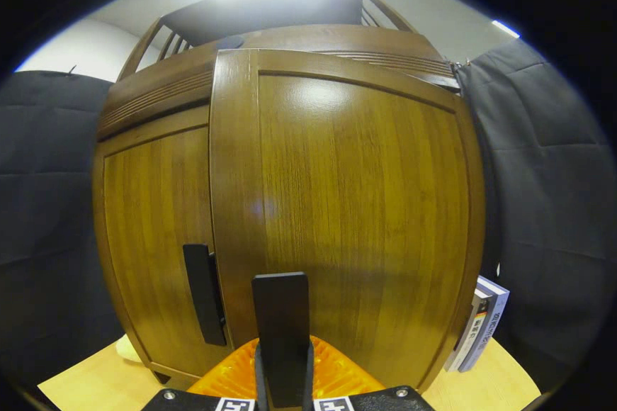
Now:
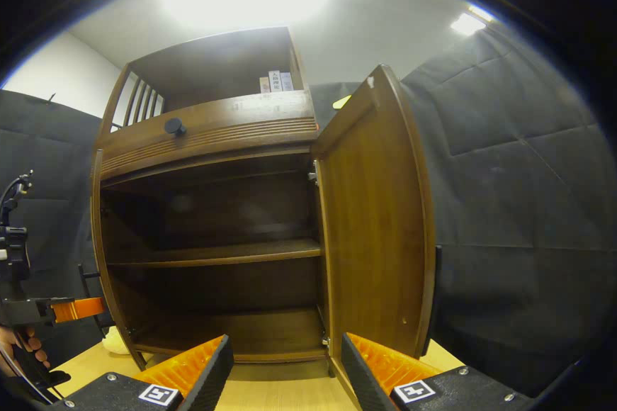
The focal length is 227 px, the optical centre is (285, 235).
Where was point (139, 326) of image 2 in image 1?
hidden
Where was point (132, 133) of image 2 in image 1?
[161, 68]
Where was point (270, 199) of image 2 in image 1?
hidden
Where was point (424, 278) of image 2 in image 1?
moved
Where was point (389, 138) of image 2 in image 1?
moved
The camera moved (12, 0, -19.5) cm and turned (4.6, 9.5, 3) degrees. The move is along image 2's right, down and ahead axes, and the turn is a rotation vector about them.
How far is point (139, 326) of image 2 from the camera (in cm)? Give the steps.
Match in image 1: hidden, so can't triangulate
Depth ~ 54.2 cm
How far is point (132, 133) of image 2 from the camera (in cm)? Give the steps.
Match in image 1: (161, 68)
Lens distortion: too large to triangulate
Depth ~ 41.6 cm
